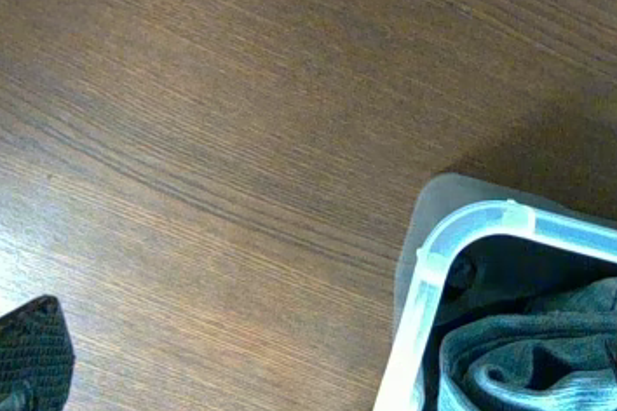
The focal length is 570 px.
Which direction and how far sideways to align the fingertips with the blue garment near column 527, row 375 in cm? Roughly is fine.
Approximately 7 centimetres to the right.

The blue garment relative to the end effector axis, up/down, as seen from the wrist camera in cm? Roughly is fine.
Around 10 centimetres down, I think.

